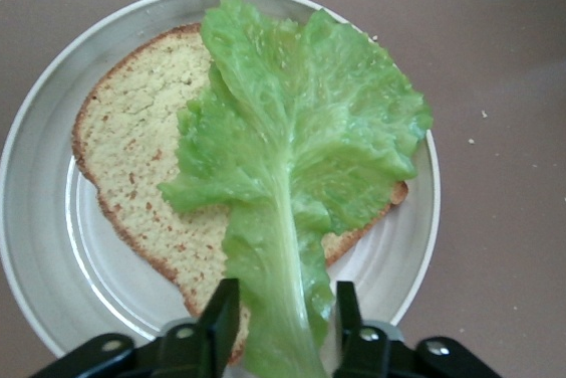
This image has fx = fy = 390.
What is the current distance between the fingertips and the bread? Roughly is fine. Answer in a sentence.

The gap is 106 millimeters.

Could you tell me how far to the left or right the lettuce is from the fingers? Roughly is fine. Tell me briefly.

Something like 7 millimeters to the right.

In the gripper frame, how far must I translate up or down so I'm aligned with the lettuce? Roughly is fine. Tell me briefly.

Target offset 73 millimeters up.

